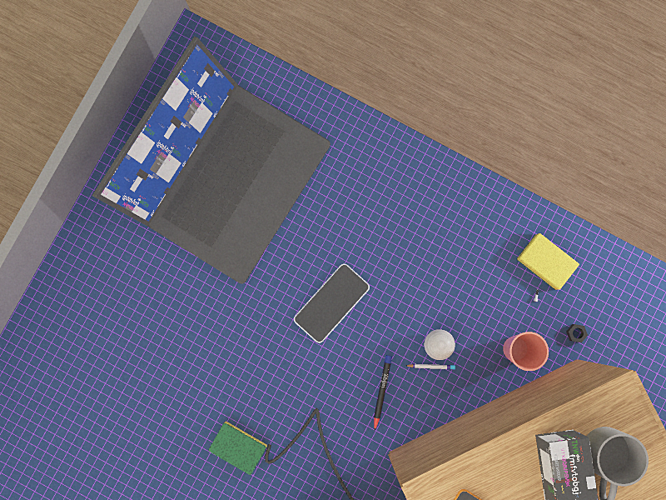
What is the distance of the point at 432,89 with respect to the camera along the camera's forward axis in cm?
252.6

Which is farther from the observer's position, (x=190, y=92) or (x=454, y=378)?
(x=454, y=378)

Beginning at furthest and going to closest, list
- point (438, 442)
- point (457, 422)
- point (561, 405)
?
point (457, 422)
point (438, 442)
point (561, 405)

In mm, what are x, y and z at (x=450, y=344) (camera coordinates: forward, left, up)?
(1534, -217, -174)

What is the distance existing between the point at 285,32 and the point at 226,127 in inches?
40.62

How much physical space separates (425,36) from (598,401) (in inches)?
60.57

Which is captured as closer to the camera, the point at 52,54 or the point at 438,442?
the point at 438,442

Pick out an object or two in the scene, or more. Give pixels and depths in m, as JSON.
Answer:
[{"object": "cup", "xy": [526, 351], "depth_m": 1.579}, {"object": "marker", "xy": [382, 390], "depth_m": 1.565}]

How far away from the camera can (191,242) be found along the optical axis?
1.585m

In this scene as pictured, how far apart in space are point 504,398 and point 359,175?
0.500 meters

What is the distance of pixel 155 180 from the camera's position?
1529 millimetres

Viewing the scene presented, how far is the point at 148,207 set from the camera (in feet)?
5.100

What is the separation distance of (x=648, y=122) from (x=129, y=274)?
66.37 inches

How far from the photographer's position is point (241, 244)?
1585mm

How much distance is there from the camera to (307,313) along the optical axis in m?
1.579

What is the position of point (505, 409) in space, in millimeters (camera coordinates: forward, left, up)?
(1444, -299, -276)

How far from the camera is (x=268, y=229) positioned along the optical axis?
1.587 meters

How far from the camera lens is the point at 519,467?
50.27 inches
